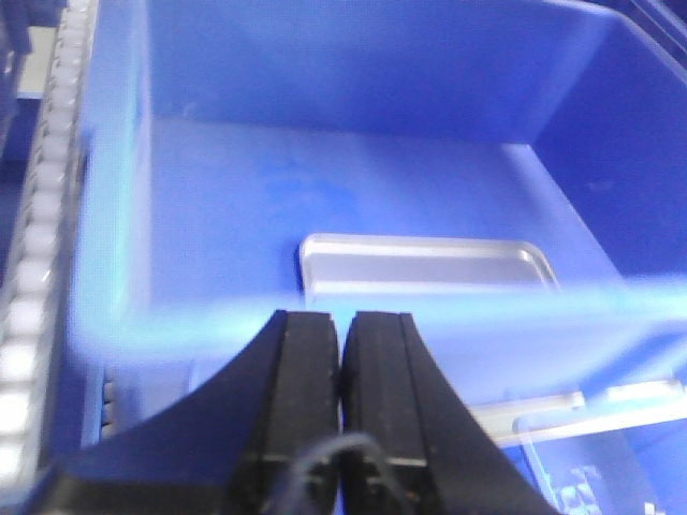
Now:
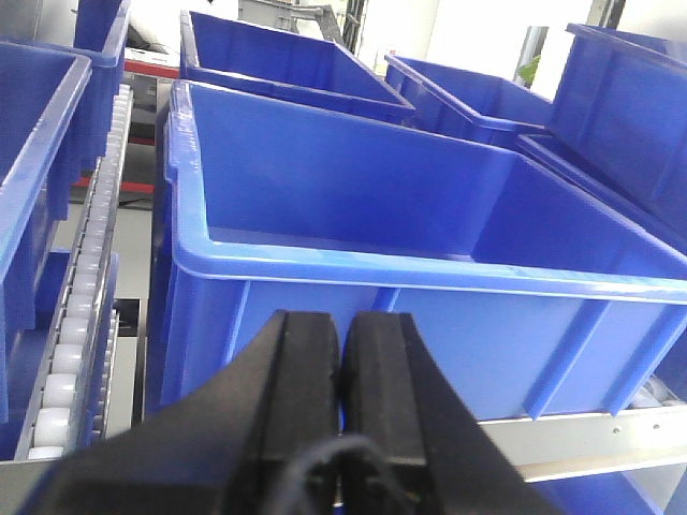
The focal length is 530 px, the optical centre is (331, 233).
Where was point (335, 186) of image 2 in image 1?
[362, 63]
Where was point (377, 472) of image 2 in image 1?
on the gripper
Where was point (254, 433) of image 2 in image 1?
on the gripper
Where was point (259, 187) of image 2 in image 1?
[258, 67]
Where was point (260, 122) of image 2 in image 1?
out of view
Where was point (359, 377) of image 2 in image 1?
on the gripper
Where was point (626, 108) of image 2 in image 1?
out of view
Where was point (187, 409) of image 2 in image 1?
on the gripper
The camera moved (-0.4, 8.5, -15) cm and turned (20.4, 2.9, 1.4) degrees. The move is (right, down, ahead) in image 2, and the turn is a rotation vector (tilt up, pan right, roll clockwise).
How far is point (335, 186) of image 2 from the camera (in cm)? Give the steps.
In image 1: (362, 63)
Lens distortion: small
Corrected for the turn = (362, 63) rotated by (-20.4, -2.9, -1.4) degrees = (332, 257)
Parallax in y = 257 − 186 = 71 px
Pixels from centre = 257 − 233 = 24 px
Depth = (focal length × move down − pixels from centre × move ahead) ÷ parallax = (530 × 8.5 − 24 × (-15)) ÷ 71 = (4505 − (-360)) ÷ 71 = 4865 ÷ 71 = 68.5 cm
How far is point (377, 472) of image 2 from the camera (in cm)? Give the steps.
In image 1: it moves with the camera, so can't triangulate
Estimated depth ≈ 7.3 cm
